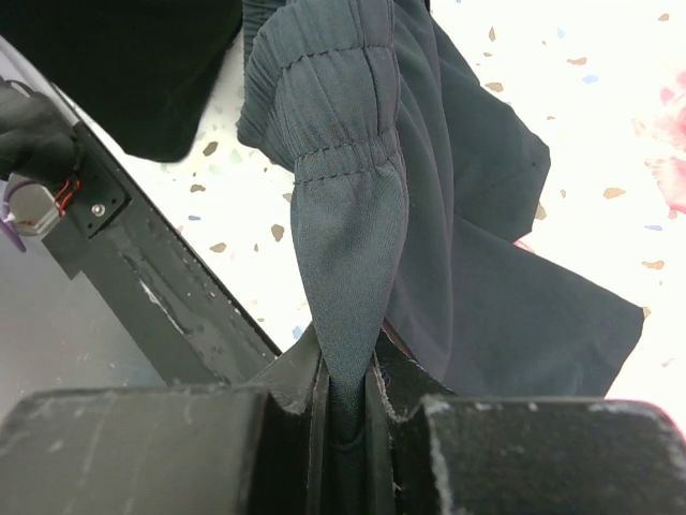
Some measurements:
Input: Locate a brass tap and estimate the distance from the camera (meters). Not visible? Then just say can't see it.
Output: can't see it
Input: Locate the waistband with one point. Not visible? Then just say can't see it.
Output: (341, 102)
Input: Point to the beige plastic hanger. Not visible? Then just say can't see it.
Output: can't see it
